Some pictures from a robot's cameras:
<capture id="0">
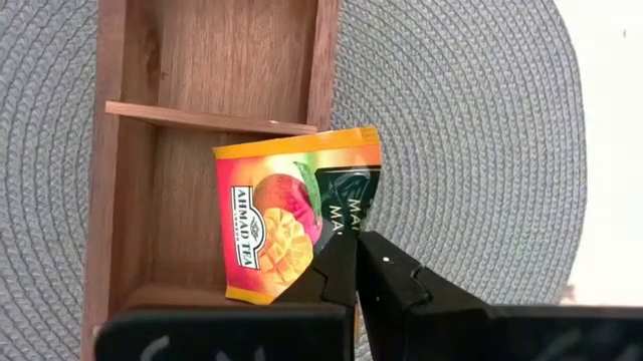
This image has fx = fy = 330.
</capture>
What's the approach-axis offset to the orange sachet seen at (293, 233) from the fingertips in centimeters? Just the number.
0.6
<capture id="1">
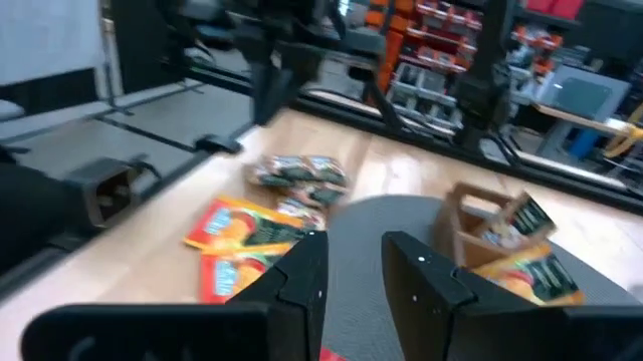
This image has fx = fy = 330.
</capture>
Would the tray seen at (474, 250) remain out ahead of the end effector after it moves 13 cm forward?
Yes.
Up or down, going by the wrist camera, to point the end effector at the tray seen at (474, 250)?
down
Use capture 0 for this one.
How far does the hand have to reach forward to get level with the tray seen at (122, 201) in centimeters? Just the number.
1.5
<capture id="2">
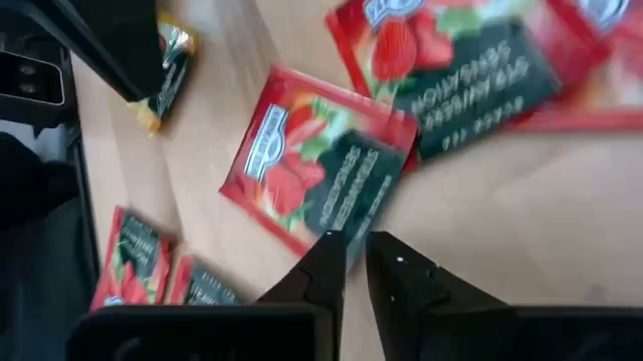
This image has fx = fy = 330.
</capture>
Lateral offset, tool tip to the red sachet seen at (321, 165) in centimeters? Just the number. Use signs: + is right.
-1.1
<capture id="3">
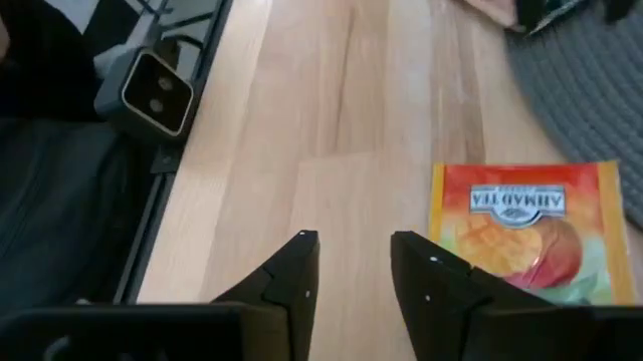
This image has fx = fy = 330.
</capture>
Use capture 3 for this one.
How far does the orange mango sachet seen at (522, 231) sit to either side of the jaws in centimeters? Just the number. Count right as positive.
+6.8
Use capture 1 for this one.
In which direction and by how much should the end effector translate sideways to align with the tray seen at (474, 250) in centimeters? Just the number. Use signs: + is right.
+12.8
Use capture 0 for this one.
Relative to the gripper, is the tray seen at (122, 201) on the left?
Yes.
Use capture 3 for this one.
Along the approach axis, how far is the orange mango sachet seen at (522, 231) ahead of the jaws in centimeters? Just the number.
1.6
